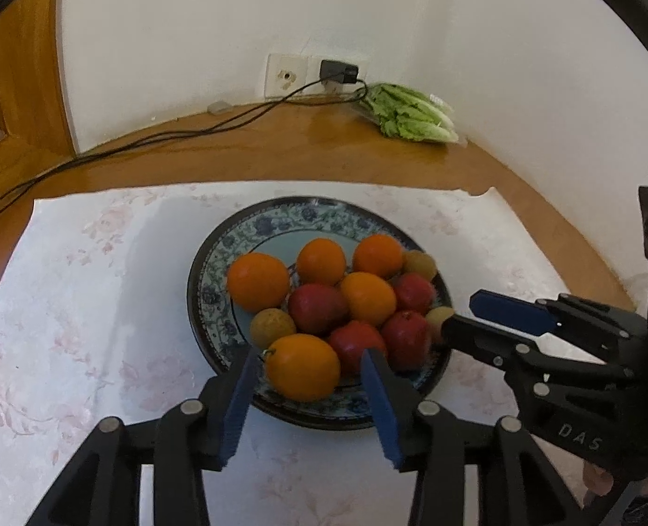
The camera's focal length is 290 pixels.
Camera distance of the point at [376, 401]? 8.9 cm
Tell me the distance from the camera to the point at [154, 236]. 19.8 cm
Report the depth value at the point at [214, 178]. 27.5 cm
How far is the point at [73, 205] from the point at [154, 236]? 12.1 cm
